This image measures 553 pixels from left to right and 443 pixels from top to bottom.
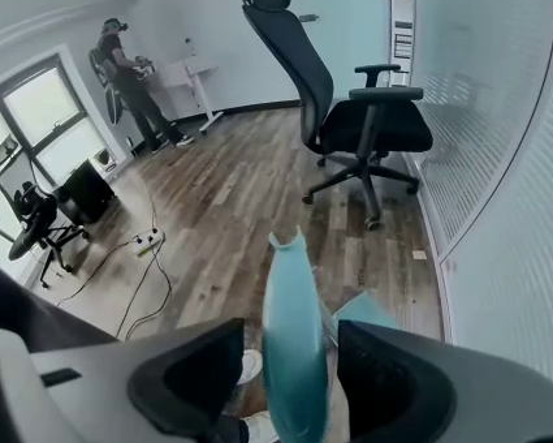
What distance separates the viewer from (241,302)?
2.779 feet

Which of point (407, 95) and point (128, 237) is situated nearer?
point (407, 95)

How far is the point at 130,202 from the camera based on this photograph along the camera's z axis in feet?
5.549

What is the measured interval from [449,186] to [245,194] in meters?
1.207

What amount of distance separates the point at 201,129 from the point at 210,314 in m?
2.433

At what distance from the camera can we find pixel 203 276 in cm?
98.1

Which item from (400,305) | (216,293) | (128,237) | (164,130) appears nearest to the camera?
(400,305)

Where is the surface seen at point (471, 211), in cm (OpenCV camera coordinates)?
(68.8, -4.0, 50.4)

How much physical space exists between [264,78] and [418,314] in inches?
113.04

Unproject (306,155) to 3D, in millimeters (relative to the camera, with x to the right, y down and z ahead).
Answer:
(244, -548, 1565)

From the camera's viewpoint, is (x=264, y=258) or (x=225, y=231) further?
(x=225, y=231)

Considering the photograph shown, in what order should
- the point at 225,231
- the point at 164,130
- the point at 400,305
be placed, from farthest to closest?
the point at 164,130, the point at 225,231, the point at 400,305

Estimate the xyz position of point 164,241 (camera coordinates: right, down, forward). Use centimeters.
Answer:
(-75.4, 13.2, 122.3)

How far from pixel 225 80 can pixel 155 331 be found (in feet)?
9.597

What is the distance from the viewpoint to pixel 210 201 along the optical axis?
1408 millimetres

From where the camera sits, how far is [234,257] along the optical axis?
1.028m

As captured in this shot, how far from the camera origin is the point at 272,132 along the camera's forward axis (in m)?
2.024

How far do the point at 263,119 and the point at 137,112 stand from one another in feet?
5.435

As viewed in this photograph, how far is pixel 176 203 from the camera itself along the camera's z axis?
148.2cm

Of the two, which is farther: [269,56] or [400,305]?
[269,56]

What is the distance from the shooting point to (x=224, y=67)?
2.201 metres

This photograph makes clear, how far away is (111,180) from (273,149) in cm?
229.4

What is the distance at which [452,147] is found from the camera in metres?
0.646
